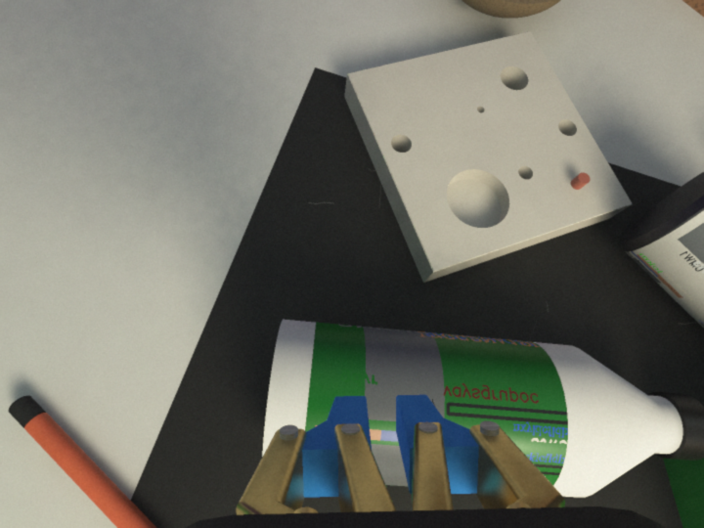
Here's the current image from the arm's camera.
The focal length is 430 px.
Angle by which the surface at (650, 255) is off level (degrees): 85
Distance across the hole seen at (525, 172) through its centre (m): 0.009
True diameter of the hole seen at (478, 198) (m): 0.037
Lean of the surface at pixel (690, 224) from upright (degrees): 37
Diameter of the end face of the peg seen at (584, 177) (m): 0.007
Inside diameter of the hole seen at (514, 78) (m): 0.019
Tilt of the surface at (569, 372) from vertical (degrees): 59
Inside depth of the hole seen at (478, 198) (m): 0.012
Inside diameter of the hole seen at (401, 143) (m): 0.012
